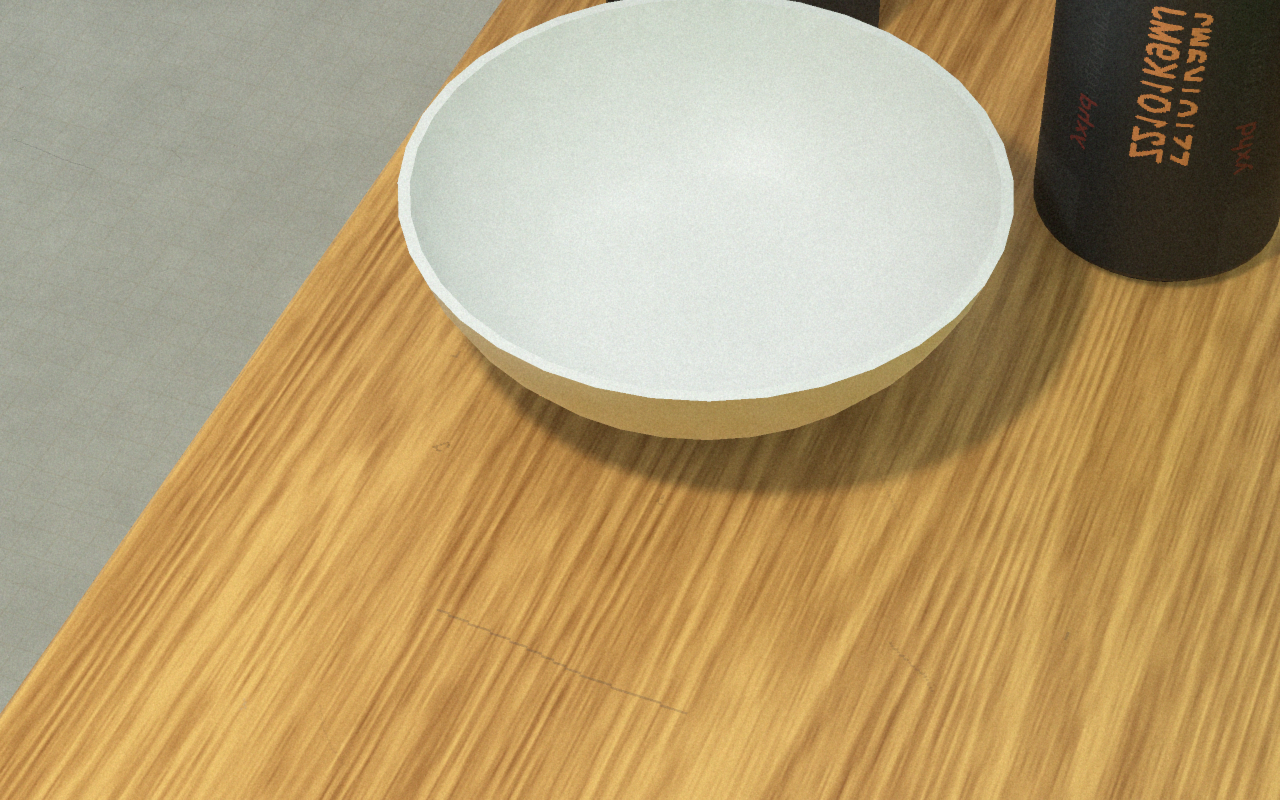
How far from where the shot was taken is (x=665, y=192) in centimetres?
72.4

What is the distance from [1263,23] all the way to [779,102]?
13.7 centimetres

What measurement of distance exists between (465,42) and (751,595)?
118.1 cm

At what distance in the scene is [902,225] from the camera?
2.296 ft

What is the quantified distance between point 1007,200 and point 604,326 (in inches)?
4.30

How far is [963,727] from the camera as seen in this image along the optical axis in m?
0.607

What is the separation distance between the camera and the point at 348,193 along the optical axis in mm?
1669

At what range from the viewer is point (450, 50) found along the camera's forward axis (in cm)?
176.7

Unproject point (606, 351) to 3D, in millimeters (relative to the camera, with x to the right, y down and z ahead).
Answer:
(-9, -12, 686)

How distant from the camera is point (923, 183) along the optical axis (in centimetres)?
69.8

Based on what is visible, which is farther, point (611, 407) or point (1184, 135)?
point (1184, 135)

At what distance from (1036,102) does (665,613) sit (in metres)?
0.215

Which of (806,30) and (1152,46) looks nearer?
(1152,46)

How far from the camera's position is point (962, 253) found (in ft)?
2.210

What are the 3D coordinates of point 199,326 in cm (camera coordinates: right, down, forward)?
(-26.1, -4.3, 158.8)

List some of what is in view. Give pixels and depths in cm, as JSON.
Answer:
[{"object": "bowl", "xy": [705, 211], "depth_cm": 72.2}]

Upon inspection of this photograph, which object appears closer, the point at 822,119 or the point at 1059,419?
the point at 1059,419

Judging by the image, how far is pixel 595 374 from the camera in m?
0.680
